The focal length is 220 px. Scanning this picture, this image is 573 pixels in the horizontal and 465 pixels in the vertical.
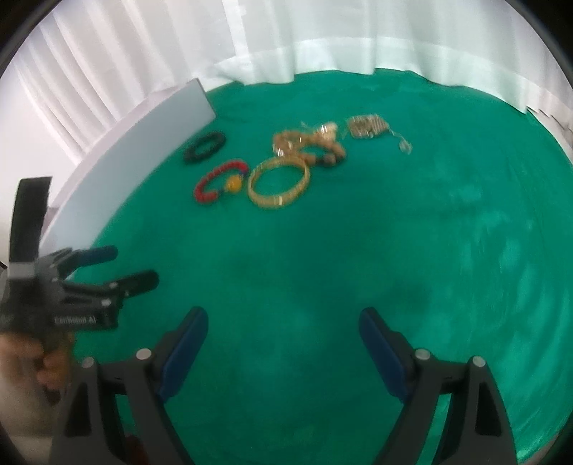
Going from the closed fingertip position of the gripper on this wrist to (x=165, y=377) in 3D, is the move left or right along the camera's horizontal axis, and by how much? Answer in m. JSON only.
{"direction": "left", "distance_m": 0.042}

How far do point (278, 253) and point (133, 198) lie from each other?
309mm

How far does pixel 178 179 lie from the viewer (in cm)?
29.6

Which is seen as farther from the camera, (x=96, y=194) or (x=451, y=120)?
(x=96, y=194)

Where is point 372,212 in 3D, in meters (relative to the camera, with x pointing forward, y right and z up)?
(0.178, 0.078, 0.029)

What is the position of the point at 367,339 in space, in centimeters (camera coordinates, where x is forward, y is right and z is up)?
(9.4, 4.2, -4.5)

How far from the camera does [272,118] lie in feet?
1.003

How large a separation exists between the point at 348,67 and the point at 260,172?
1.182 feet

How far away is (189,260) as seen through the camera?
0.690ft

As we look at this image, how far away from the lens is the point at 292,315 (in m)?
0.156

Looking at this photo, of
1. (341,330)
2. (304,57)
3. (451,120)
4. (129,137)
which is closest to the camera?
(341,330)

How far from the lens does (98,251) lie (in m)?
0.188

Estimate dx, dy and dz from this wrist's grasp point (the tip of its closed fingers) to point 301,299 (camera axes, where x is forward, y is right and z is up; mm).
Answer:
(31, 13, -3)

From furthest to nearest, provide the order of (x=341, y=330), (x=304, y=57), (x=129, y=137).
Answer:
1. (x=304, y=57)
2. (x=129, y=137)
3. (x=341, y=330)

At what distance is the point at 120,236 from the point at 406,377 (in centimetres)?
37.6

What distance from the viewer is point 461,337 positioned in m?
0.107

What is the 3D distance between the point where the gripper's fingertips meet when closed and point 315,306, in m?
0.035

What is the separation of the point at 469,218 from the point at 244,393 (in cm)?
23.8

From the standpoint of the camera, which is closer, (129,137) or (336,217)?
(336,217)

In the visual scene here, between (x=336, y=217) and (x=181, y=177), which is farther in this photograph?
(x=181, y=177)

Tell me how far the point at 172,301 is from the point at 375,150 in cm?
26.6

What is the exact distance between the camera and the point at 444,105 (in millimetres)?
226

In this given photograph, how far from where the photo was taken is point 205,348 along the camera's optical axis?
16.0 centimetres

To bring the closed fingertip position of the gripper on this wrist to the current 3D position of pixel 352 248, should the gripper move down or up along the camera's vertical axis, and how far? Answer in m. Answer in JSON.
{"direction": "up", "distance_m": 0.035}

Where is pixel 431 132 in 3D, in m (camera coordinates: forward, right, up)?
(0.204, 0.189, 0.144)

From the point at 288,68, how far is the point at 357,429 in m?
0.564

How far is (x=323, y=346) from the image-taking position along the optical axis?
0.138 meters
